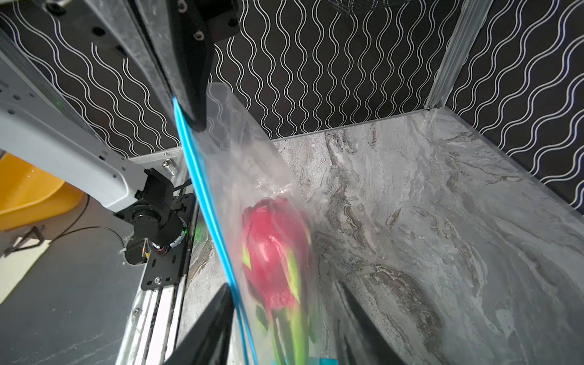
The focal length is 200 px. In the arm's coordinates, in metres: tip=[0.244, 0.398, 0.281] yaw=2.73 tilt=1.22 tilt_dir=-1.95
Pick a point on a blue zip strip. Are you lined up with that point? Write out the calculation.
Blue zip strip: pixel (211, 222)
Spot straight below the gripper: (302, 356)
Offset right in the image ≈ -0.029 m
Offset up in the image ≈ 0.018 m
Image right, in the arm's axes = (cos(yaw), sin(yaw)) = (cos(2.73), sin(2.73)) = (-0.916, 0.400)
Image up, in the arm's axes = (-sin(yaw), cos(yaw)) = (-0.400, -0.916)
Move = offset right × image right + offset up × image up = -0.029 × (-0.916, 0.400) + 0.018 × (-0.400, -0.916) = (0.019, -0.028) m
Goal = tip + move = (0.244, 0.398) + (0.019, -0.028) = (0.263, 0.370) m
Length of the move = √(0.019² + (-0.028)²) = 0.034 m
Lined up (within 0.02 m)? 0.034 ≥ 0.02, so no
